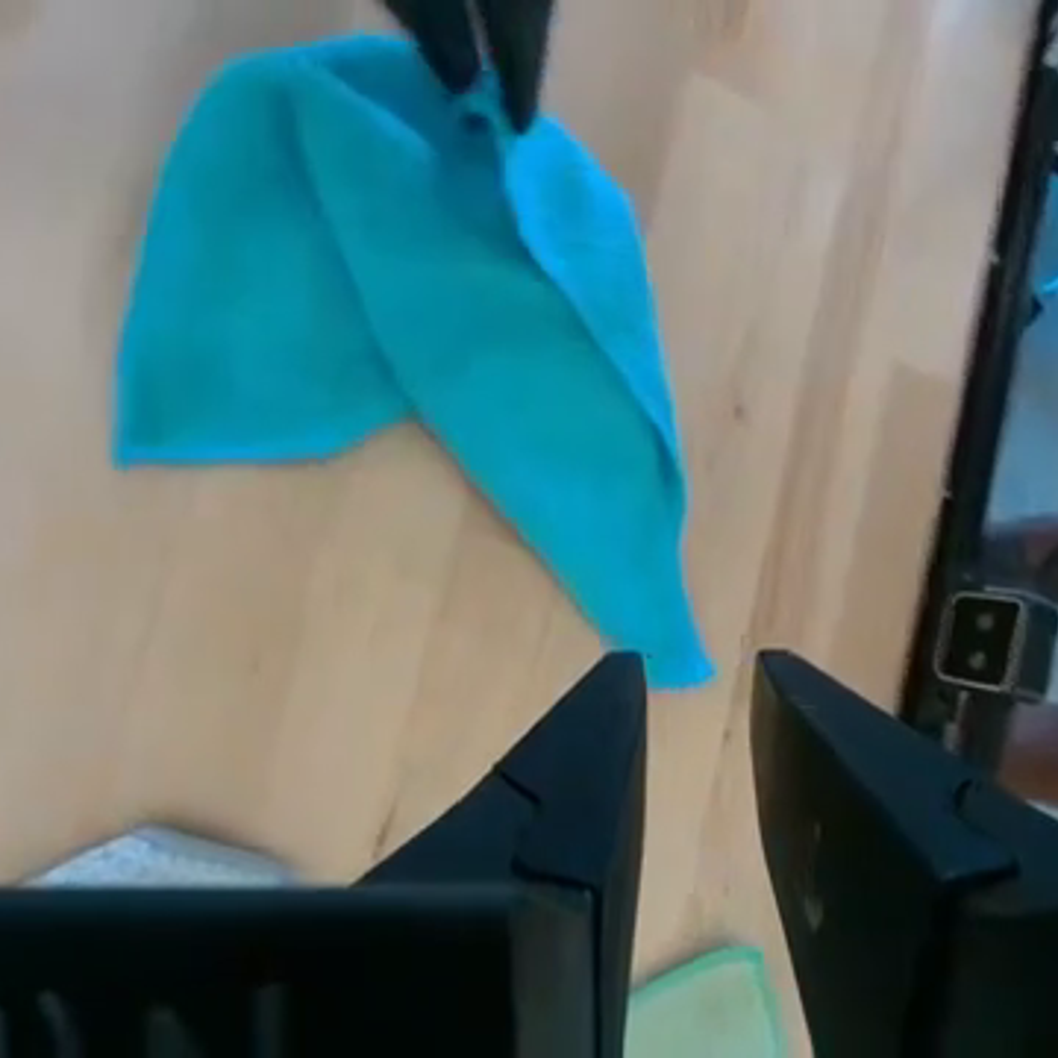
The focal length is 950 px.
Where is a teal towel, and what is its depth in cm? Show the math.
Position in the image: (395, 277)
Opposite edges: (153, 207), (674, 425)
Size in the image = sqrt((674 - 153)**2 + (425 - 207)**2) = 565 px
True size ~ 21.1 cm
Distance from the camera = focal length * true size / size in the image = 950 * 21.1 / 565 = 35.5 cm
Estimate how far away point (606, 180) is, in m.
0.395
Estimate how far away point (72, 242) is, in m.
0.322
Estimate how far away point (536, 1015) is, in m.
0.037
